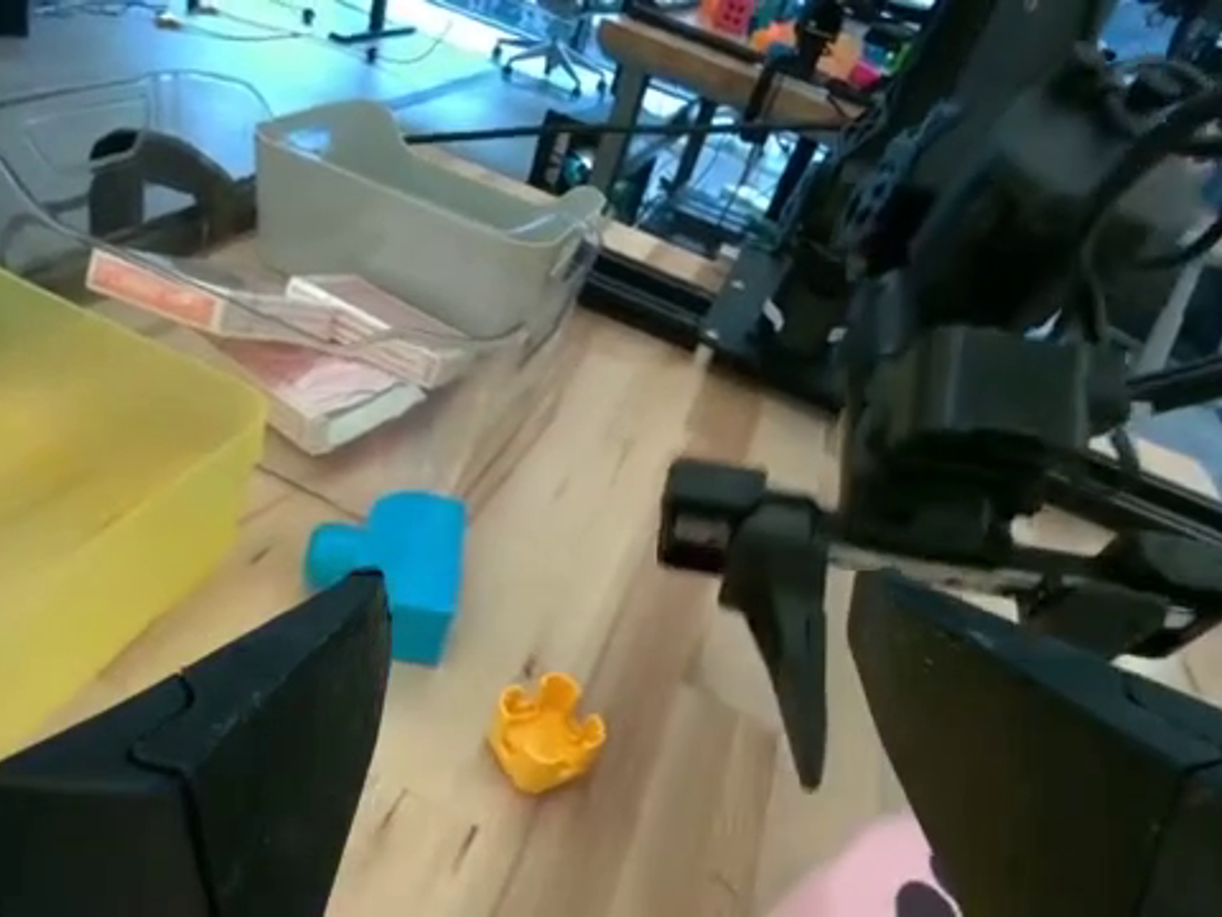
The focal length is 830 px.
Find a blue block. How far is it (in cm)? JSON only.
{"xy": [406, 543], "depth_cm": 31.6}
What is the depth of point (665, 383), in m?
0.538
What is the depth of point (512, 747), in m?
0.281
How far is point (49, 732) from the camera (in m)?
0.254
